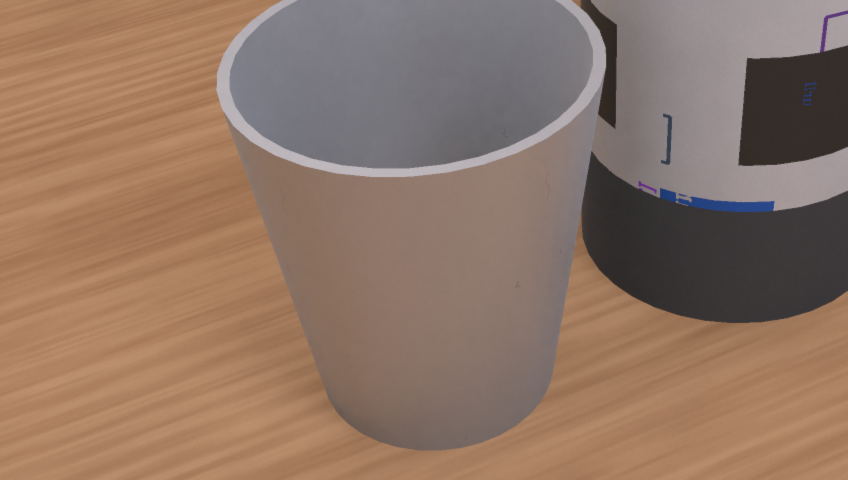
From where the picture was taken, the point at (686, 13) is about 35 cm away.
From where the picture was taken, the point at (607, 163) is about 40 cm away.
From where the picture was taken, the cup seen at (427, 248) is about 32 cm away.
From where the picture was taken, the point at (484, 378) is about 36 cm away.
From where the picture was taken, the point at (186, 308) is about 43 cm away.
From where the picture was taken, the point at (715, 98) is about 36 cm away.
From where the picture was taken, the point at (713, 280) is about 40 cm away.
